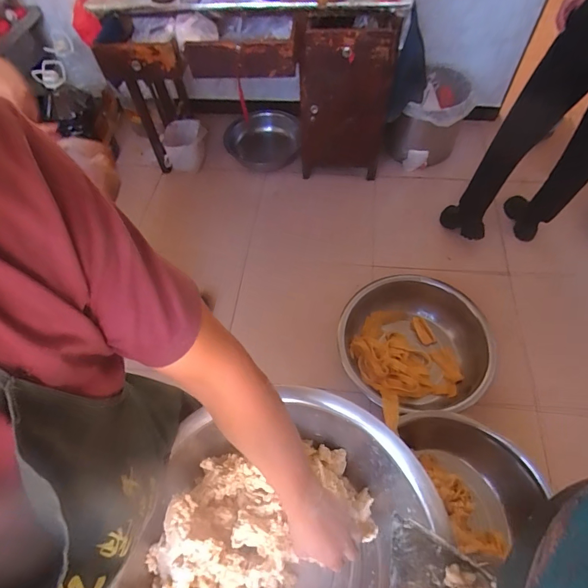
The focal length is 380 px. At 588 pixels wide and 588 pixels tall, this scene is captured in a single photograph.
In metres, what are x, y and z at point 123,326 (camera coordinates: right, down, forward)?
(-0.139, 0.027, 0.309)

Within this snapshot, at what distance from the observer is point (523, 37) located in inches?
73.05

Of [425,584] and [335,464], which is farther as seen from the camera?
[335,464]

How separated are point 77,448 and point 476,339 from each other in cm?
136.9

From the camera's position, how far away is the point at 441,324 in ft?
4.779

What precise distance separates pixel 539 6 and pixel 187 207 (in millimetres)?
1914

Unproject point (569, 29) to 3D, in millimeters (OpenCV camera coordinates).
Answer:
(837, -804, 1151)

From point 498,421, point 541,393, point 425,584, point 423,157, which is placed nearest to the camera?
point 425,584

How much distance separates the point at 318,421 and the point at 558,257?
60.98 inches

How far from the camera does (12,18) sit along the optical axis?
6.259ft

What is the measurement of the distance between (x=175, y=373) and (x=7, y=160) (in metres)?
0.227

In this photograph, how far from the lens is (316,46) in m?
1.422

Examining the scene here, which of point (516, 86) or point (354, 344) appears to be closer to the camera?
point (354, 344)

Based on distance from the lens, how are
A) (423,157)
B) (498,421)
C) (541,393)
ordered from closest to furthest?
1. (498,421)
2. (541,393)
3. (423,157)

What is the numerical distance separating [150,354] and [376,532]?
481mm

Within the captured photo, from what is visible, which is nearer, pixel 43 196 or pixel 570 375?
pixel 43 196

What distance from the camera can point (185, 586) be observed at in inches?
20.30

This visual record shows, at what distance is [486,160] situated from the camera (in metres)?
1.628

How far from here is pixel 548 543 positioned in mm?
238

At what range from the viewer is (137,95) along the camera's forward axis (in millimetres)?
1686

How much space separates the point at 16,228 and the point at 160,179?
6.629ft

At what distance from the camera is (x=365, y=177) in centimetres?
188.2

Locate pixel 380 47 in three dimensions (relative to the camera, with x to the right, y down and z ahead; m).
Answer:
(0.318, -0.906, 1.391)
